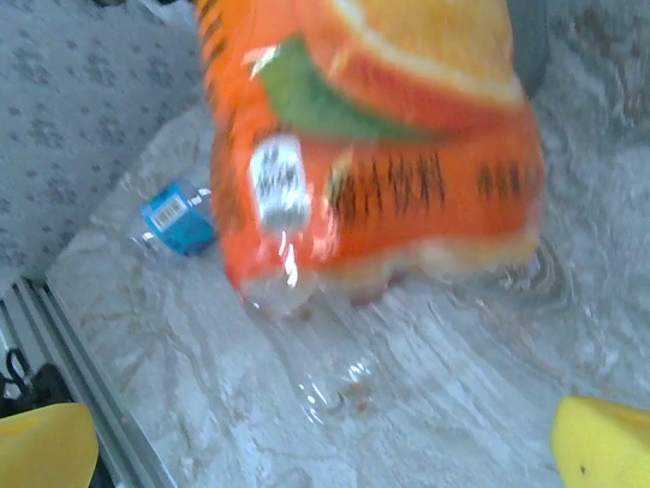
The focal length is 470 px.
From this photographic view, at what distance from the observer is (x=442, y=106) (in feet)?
0.245

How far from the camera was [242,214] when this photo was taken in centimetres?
8.0

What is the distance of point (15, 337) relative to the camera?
2.026 feet

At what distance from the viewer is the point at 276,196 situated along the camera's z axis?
0.074m

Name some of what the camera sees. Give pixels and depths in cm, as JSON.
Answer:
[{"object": "bottle", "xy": [377, 113], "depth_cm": 7.2}]

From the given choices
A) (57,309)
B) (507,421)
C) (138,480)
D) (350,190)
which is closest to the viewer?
(350,190)

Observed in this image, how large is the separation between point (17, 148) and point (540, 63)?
639 millimetres

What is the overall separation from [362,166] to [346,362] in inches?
12.16

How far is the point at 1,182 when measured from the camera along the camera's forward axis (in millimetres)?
626

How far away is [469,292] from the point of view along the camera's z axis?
34.0cm

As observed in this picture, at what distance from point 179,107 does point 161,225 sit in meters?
0.298

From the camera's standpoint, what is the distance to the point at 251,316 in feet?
1.411

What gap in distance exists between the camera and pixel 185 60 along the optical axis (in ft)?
2.391

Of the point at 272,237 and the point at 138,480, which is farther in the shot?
the point at 138,480

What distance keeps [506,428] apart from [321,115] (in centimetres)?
27.6

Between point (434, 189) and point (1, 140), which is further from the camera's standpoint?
point (1, 140)

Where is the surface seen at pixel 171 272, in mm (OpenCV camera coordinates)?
(-170, 31, 517)

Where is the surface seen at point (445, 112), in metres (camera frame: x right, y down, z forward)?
(0.019, -0.021, 0.075)
